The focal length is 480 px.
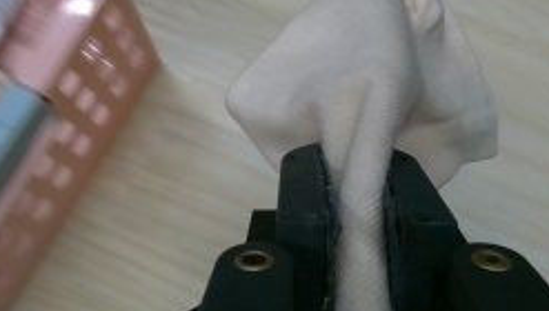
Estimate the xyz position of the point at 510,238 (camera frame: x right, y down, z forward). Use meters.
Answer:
(0.102, 0.036, 0.203)

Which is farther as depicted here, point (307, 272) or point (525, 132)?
point (525, 132)

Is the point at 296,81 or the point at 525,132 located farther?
the point at 525,132

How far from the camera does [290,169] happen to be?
9.6 cm

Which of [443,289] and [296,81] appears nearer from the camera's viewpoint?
[443,289]

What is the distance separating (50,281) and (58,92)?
86 mm

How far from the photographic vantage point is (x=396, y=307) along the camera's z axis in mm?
79

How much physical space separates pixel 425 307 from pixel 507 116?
0.173 m

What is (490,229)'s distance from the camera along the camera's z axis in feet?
0.672

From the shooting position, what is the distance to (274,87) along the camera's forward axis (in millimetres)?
124

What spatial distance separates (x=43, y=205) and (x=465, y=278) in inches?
6.89

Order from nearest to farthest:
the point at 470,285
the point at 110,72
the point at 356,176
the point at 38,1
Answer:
the point at 470,285, the point at 356,176, the point at 110,72, the point at 38,1

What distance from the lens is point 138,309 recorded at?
0.204 metres

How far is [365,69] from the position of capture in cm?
10.0

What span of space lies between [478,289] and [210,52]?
0.200 meters

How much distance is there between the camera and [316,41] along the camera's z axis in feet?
0.382

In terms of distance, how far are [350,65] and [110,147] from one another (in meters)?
0.155

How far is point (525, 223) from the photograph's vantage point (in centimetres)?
20.5

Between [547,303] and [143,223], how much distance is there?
18.1 centimetres

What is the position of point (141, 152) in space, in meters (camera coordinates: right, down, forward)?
(-0.061, -0.002, 0.226)

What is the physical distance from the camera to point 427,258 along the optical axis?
0.076 metres

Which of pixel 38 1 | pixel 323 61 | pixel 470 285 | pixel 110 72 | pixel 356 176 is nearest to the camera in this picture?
pixel 470 285

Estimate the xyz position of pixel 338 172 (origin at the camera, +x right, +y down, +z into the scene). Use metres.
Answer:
(0.013, 0.003, 0.098)
